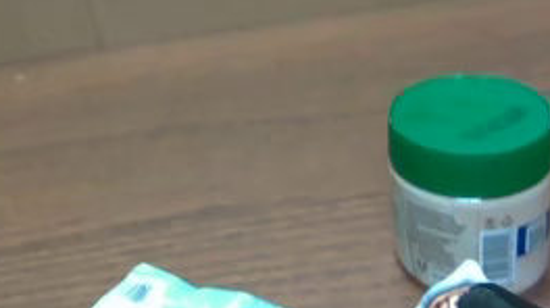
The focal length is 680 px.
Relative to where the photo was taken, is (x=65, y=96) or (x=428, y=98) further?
(x=65, y=96)

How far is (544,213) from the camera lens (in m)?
0.32

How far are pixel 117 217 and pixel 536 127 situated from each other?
9.35 inches

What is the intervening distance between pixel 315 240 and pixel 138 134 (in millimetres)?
175

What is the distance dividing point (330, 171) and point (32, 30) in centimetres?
35.2

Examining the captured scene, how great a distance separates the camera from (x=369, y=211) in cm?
39.9

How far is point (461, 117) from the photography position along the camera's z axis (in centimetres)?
31.3

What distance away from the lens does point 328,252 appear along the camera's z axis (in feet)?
1.23

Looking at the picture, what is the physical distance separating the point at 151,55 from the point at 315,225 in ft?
0.93

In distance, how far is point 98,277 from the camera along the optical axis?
0.38 m

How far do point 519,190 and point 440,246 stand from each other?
0.138 feet

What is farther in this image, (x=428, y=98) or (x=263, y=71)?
(x=263, y=71)

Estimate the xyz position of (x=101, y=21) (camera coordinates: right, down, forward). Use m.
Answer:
(-0.165, -0.125, 0.621)

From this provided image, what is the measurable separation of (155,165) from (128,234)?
2.71 inches

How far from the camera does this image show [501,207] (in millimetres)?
305

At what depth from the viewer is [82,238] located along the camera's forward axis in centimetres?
40.4

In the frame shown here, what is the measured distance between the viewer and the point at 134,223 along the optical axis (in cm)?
41.0

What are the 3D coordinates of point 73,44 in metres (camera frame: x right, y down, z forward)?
(-0.196, -0.106, 0.634)

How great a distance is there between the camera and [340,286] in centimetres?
35.6

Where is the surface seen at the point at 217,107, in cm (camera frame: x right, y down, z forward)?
(-4.4, -3.5, 51.4)
